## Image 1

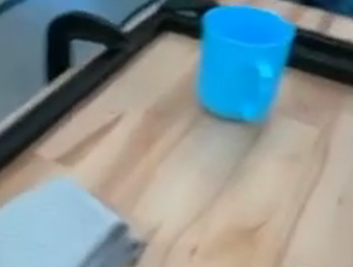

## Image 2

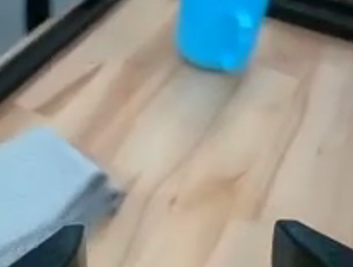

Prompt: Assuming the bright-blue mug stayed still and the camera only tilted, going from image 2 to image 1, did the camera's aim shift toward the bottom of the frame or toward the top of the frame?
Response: Toward the top of the frame.

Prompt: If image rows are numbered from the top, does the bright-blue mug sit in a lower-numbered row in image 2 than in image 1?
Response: Yes.

